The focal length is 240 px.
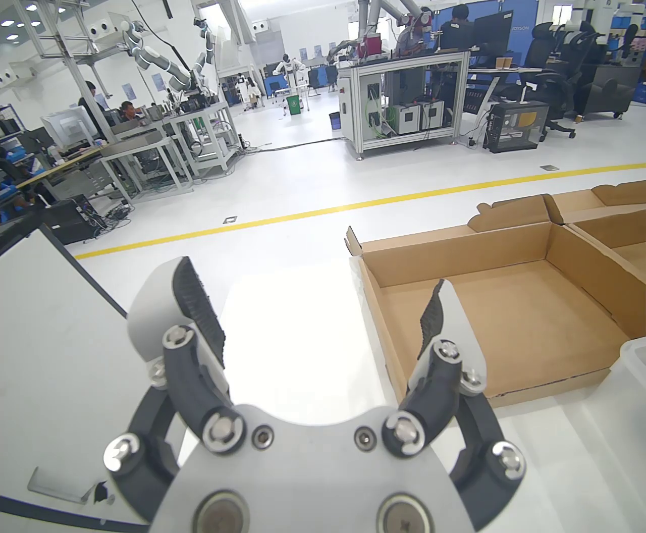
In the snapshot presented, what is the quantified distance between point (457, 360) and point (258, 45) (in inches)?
296.50

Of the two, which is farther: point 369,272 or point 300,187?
point 300,187

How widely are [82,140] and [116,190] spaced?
0.819m

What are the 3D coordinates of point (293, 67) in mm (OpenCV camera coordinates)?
(-483, -4576, 5261)

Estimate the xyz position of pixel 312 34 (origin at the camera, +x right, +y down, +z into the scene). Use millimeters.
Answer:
(-57, -4890, 4736)

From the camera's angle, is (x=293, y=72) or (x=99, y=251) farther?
(x=293, y=72)

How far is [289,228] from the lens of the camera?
196.9cm

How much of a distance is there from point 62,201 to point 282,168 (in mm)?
2460

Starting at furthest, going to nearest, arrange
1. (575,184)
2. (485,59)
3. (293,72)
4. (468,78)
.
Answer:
(293,72), (468,78), (485,59), (575,184)

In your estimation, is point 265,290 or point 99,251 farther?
point 99,251

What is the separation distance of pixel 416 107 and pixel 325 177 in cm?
129.1

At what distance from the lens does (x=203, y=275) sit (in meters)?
1.699

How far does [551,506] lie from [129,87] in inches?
233.43

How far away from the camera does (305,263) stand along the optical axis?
1.613 metres

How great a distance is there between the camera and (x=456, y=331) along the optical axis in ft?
0.300

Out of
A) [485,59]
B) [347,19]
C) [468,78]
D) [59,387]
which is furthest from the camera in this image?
[347,19]

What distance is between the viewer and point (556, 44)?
8.458 ft

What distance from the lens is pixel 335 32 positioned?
15.107 ft

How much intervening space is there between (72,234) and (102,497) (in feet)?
10.840

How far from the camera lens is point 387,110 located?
9.341 ft

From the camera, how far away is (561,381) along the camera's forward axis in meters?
0.214

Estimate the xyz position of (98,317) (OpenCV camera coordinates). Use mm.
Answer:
(-437, 96, 466)

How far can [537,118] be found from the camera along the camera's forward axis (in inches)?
89.59
